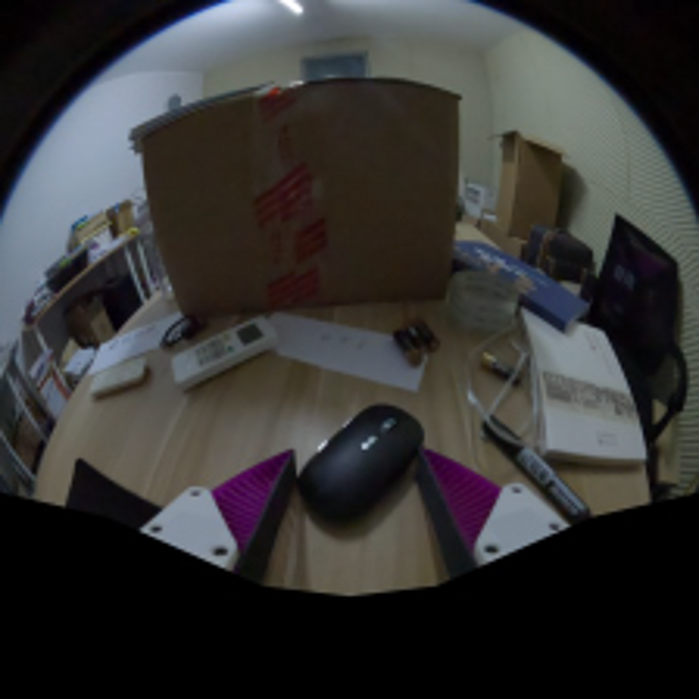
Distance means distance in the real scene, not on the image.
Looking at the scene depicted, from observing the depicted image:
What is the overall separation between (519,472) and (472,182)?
146.02 inches

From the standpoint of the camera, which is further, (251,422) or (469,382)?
(469,382)

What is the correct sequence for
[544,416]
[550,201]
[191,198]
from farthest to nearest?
[550,201] > [191,198] > [544,416]

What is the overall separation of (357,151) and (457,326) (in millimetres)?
245

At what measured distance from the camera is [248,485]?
0.11m

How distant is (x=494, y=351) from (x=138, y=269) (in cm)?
266.1

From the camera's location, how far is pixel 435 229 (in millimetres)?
309

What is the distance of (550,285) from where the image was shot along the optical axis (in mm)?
388

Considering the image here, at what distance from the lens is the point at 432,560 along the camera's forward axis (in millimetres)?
132

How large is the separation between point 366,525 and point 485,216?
8.274 feet

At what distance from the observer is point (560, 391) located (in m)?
0.21

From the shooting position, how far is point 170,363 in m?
0.30

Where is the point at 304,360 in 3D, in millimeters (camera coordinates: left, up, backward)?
(49, -12, -292)

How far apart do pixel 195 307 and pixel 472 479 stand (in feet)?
1.32

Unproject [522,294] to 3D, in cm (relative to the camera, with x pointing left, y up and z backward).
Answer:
(-24.9, 7.8, -33.1)

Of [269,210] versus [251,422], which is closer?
[251,422]

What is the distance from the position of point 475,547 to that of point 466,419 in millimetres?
172

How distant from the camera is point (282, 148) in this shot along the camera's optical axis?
233 millimetres

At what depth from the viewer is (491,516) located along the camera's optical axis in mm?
78

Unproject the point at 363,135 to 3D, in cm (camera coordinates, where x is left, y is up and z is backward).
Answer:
(-1.5, 23.3, -23.0)

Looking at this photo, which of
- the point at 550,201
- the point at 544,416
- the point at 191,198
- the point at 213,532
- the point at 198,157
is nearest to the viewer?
the point at 213,532

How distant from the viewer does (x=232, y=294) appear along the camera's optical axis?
1.154ft

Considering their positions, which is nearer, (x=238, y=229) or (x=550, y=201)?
(x=238, y=229)
